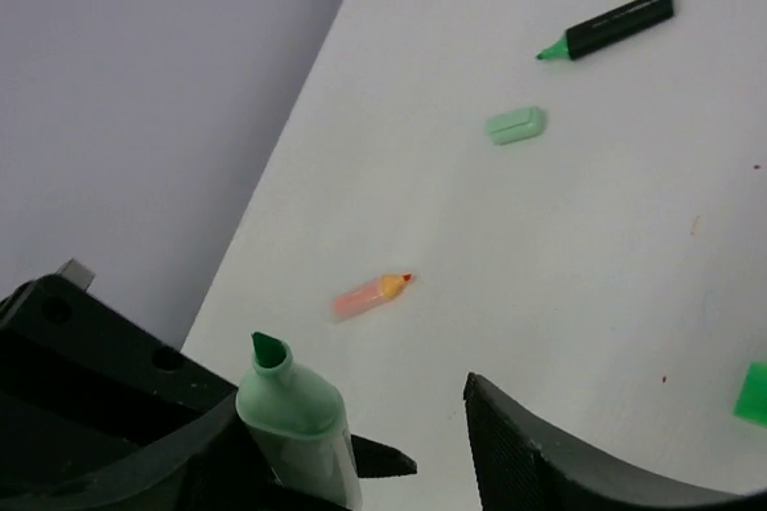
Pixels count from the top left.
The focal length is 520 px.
To turn away from the black pen at (609,28), should the wrist camera pan right or left? Format: JSON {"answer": "left"}
Suppose someone at the camera is told the pale green cap at (516,124) is rightward of the orange pen at (370,292). Were they told the truth? Format: JSON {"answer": "yes"}
Is the pale green cap at (516,124) closer to the right or left edge of the photo? Format: JSON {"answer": "right"}
Would the black pen at (609,28) be cut away before the middle if you cropped the photo bit by bit from its right side? Format: JSON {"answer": "yes"}
